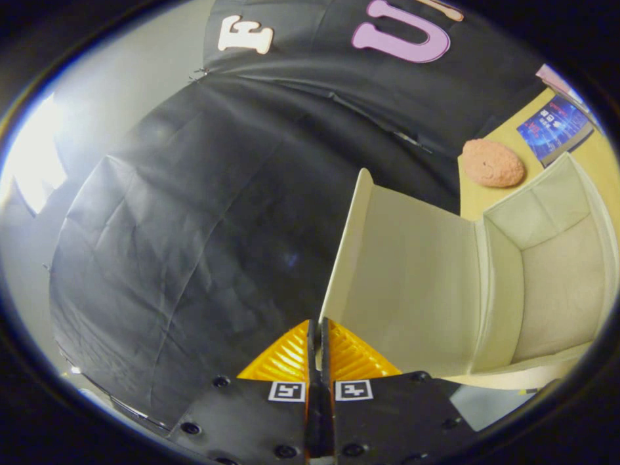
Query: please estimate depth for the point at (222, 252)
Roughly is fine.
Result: Approx. 19 inches.
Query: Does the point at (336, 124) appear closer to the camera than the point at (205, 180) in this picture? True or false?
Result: False.
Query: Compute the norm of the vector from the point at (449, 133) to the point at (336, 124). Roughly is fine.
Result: Approx. 18 inches.
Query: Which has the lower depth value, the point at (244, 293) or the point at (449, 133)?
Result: The point at (244, 293).
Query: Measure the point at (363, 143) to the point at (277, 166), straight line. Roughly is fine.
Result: Approx. 13 inches.
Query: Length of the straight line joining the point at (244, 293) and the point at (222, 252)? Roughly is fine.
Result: Approx. 5 inches.
